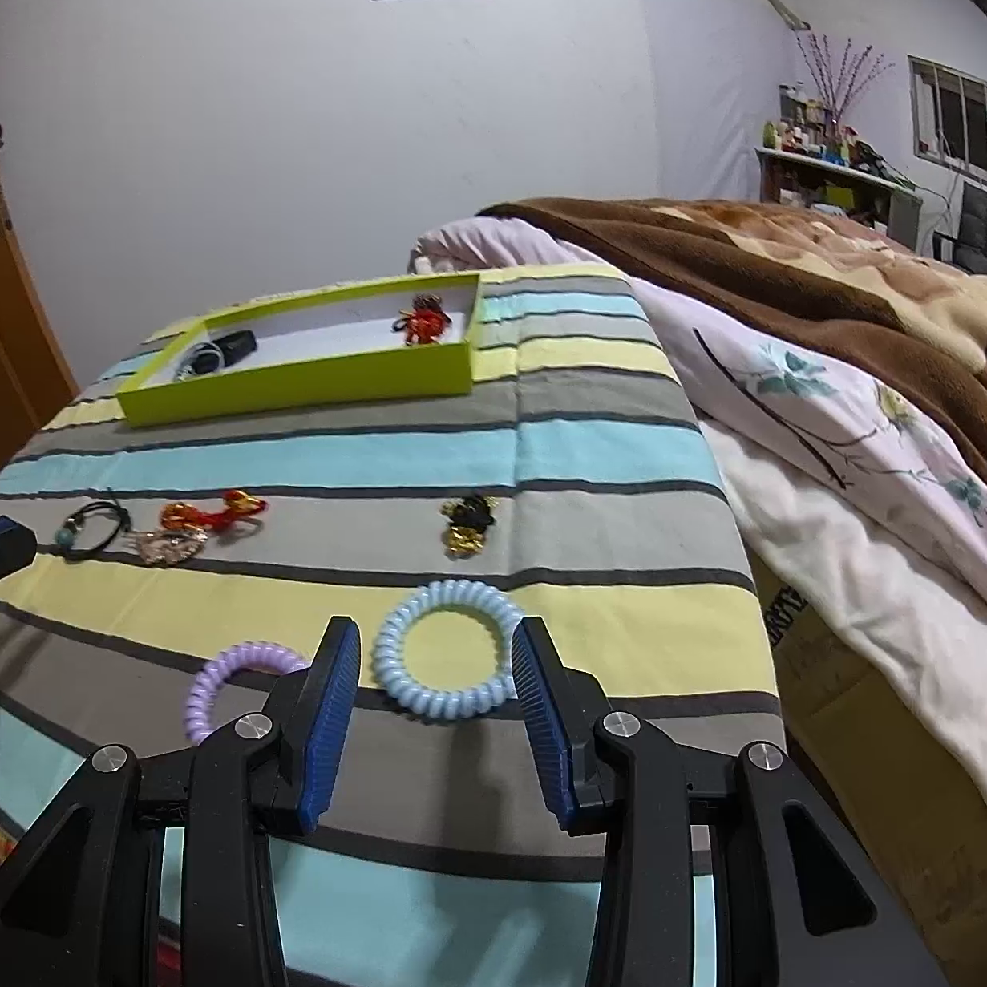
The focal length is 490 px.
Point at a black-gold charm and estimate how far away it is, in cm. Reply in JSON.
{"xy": [468, 514], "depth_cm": 19.9}
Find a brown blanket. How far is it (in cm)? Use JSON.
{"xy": [816, 264], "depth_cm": 48.8}
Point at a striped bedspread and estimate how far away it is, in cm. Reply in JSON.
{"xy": [437, 887], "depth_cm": 10.4}
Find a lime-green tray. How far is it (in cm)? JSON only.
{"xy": [325, 344], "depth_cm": 38.8}
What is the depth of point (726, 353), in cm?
37.4
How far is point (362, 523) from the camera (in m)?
0.22
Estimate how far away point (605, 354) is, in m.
0.29
